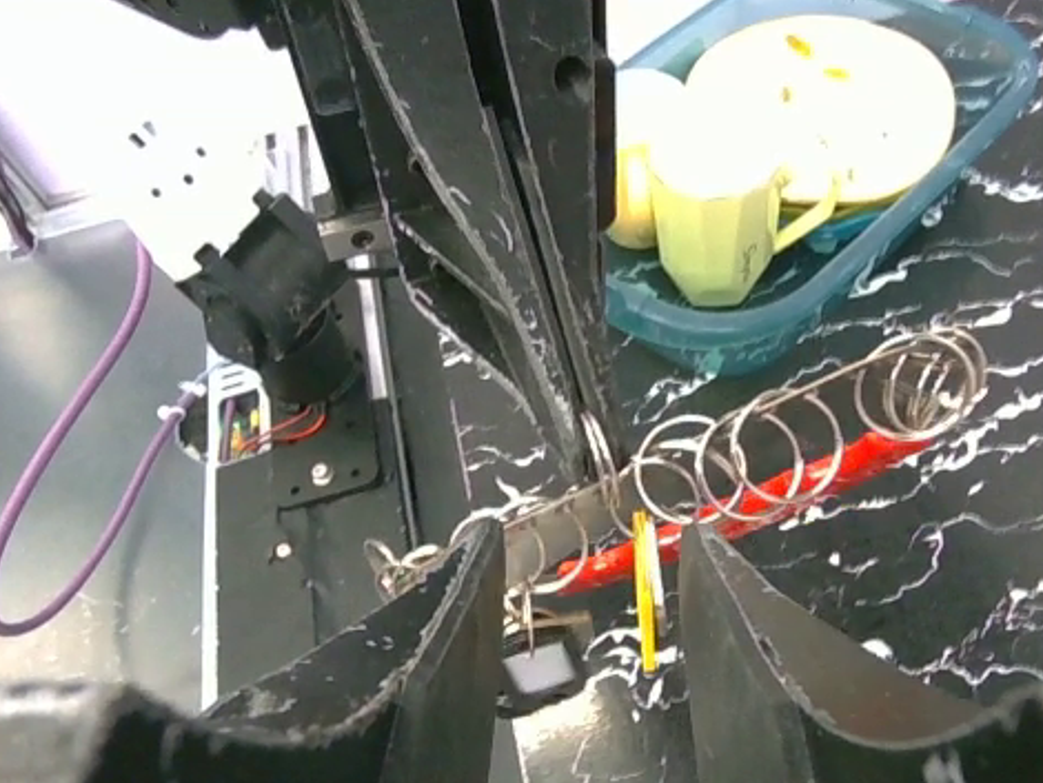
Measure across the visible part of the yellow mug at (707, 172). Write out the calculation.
Actual span ~ 11.1 cm
Opposite edges: (665, 127), (781, 250)
Apparent span = sqrt((781 - 665)**2 + (250 - 127)**2) = 169 px
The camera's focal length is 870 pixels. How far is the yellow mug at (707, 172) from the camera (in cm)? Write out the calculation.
Depth = focal length * actual span / apparent span = 870 * 11.1 / 169 = 57.1 cm
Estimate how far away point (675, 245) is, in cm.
55.8
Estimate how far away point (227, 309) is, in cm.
48.8
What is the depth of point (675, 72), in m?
0.665
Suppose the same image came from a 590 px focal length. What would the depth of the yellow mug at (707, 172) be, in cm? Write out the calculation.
Depth = focal length * actual span / apparent span = 590 * 11.1 / 169 = 38.8 cm
